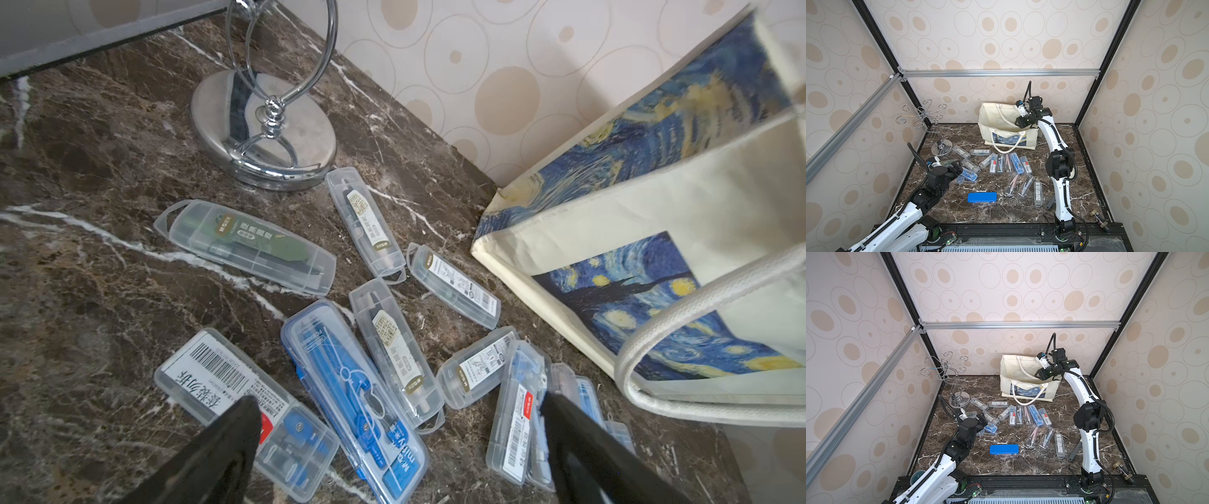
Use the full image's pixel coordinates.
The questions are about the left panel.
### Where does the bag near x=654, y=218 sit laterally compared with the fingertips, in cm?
Looks like 23.0 cm right.

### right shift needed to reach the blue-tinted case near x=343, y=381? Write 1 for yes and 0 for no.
0

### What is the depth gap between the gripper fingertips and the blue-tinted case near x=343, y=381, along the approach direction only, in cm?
Roughly 9.6 cm ahead of the tips.

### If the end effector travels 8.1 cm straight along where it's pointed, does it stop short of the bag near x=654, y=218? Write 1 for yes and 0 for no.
1

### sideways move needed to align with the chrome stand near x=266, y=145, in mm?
Approximately 135 mm left.

